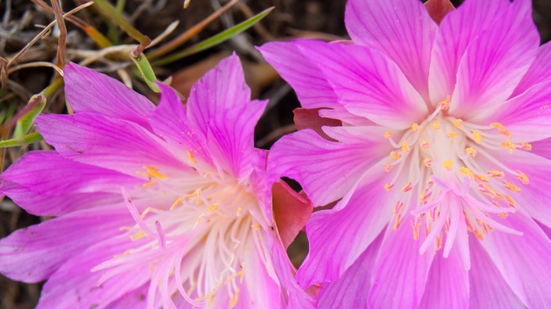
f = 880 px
what is distance of the flower center @ <453, 176> to the camera
[m] Reply in plain English.
The distance from the camera to the flower center @ <453, 176> is 0.100 m.

Depth estimate for the pink flower @ <463, 172>, please. [m] Reply in plain English.
The z-distance from the camera to the pink flower @ <463, 172> is 0.100 m.

Depth estimate for point <68, 227>, please. [m] Reply in plain English.
The range from the camera to point <68, 227> is 0.106 m.

Estimate the camera's range to point <17, 27>. [m] Reply in plain English.
In camera coordinates, point <17, 27> has a depth of 0.112 m.

Find the distance between point <145, 186> and the camera. [m] Reply in plain English.
Along the camera's viewing axis, point <145, 186> is 0.103 m out.

